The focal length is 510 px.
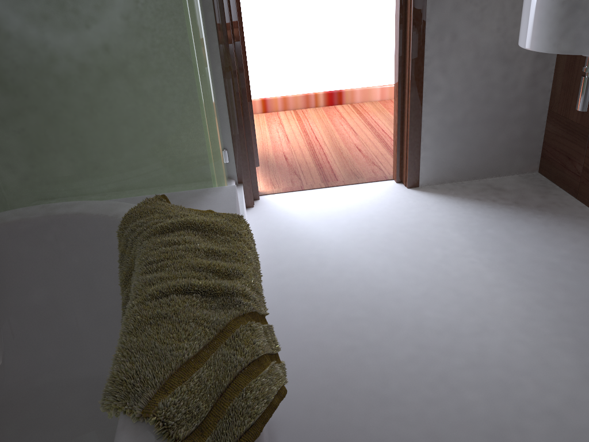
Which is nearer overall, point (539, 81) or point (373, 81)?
point (539, 81)

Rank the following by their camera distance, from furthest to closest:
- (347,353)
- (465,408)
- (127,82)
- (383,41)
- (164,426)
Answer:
(383,41) > (347,353) > (127,82) > (465,408) > (164,426)

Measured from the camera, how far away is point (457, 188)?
2.44 m

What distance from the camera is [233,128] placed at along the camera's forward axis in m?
2.24

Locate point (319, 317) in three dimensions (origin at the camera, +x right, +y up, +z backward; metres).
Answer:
(0.08, -0.32, -1.67)

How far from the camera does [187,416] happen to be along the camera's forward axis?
2.38 feet

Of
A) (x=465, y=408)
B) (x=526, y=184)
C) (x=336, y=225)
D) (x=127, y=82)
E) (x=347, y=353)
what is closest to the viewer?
(x=465, y=408)

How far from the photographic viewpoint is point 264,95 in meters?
3.78

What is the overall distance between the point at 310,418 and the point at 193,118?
88 centimetres

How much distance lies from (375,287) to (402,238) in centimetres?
36

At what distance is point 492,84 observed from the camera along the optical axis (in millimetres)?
2289

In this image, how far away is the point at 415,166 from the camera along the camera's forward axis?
2.43 m

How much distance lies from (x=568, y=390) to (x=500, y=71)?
1465 mm

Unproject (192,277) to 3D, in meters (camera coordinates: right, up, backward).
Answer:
(-0.20, -0.11, -1.02)

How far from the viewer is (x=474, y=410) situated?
4.25 ft

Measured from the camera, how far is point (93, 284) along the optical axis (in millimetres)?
1416

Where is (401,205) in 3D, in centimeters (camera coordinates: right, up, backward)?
(49, 7, -233)

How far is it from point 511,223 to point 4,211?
1.84 metres

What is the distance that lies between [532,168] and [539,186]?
15cm

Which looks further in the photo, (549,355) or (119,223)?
(549,355)

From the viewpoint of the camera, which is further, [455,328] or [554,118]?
[554,118]

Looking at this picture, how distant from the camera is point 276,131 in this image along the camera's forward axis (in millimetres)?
3409

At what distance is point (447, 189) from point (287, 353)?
130 centimetres
